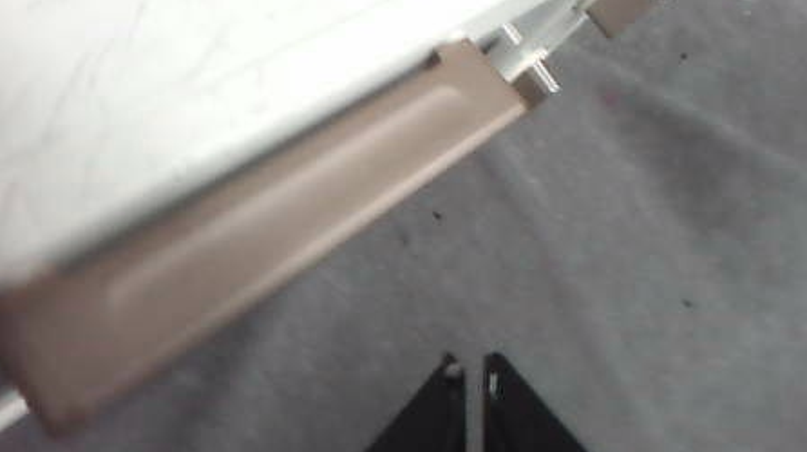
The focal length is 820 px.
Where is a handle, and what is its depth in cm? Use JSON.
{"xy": [246, 237], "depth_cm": 17.2}
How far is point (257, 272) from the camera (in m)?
0.170
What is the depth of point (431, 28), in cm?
20.4
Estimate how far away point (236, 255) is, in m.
0.170
